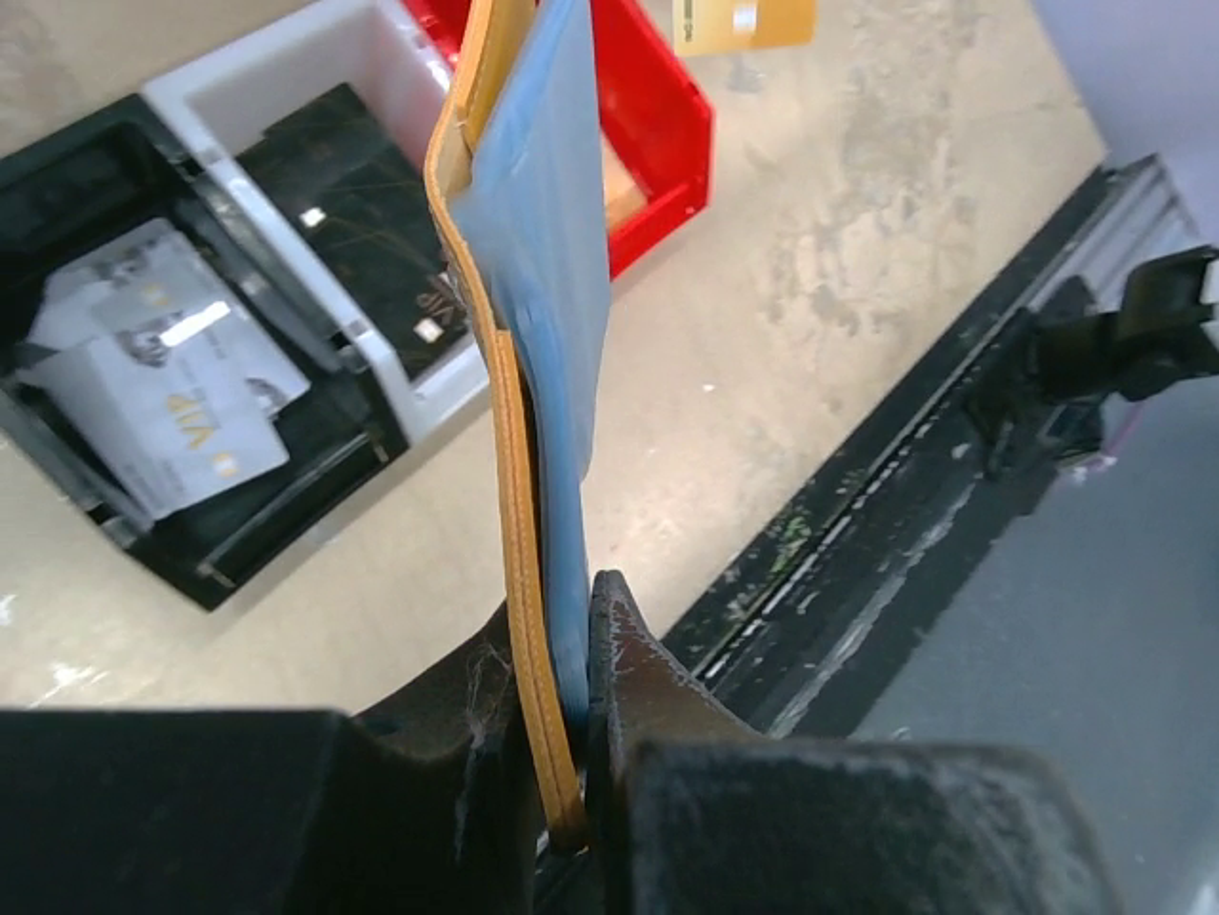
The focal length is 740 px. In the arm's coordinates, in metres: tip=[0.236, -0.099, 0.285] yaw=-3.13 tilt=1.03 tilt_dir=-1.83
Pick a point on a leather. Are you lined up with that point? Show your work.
Leather: pixel (498, 27)
Spot straight below the gripper: (394, 577)
Offset right in the image ≈ -0.029 m, ignoring height (the point only appears right of the landing spot because of the viewpoint)
Offset up in the image ≈ 0.087 m
Image right, in the arm's axes = (cos(yaw), sin(yaw)) = (cos(-3.13), sin(-3.13)) = (-1.000, -0.012)
Image up, in the arm's axes = (-sin(yaw), cos(yaw)) = (0.012, -1.000)
Move = offset right · image right + offset up · image up = -0.029 · (-1.000, -0.012) + 0.087 · (0.012, -1.000) = (0.030, -0.087) m
New position = tip + move = (0.236, -0.099) + (0.030, -0.087) = (0.266, -0.186) m
Length of the move = √(0.030² + (-0.087)²) = 0.092 m
Lined up (within 0.02 m)? 0.092 ≥ 0.02, so no
